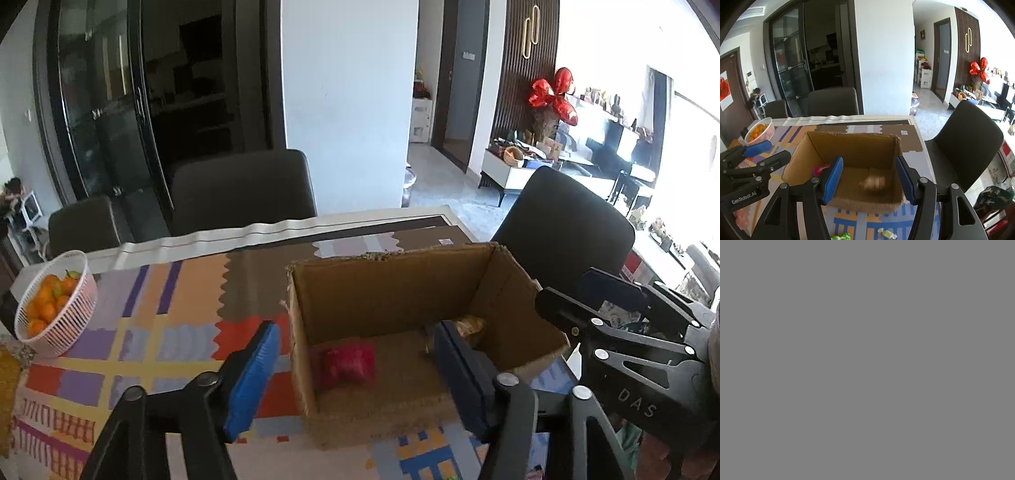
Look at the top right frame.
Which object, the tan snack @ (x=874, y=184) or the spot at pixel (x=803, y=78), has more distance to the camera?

the spot at pixel (x=803, y=78)

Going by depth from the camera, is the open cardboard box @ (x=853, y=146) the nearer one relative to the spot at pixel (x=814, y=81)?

yes

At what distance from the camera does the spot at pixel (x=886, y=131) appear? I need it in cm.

48.8 centimetres

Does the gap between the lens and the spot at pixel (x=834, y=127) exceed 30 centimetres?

yes

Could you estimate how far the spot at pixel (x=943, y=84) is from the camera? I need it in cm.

260.2 centimetres

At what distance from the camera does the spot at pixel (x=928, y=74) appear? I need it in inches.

108.1 inches

